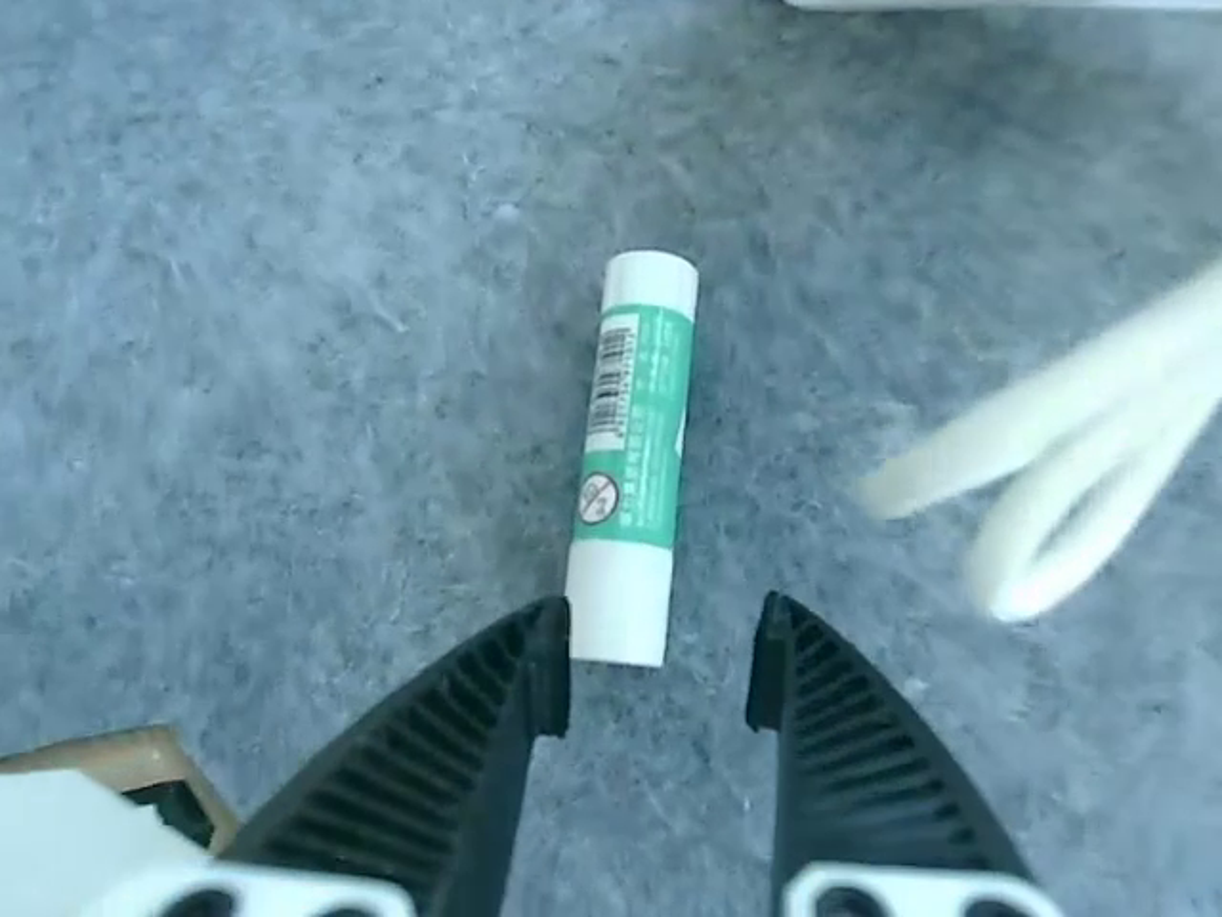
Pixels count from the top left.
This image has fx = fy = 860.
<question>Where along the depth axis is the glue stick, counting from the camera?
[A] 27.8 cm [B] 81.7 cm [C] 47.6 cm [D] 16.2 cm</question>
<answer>D</answer>
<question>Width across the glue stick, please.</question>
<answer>1.9 cm</answer>
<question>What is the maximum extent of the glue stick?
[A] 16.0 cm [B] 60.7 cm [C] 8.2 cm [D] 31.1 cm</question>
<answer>C</answer>
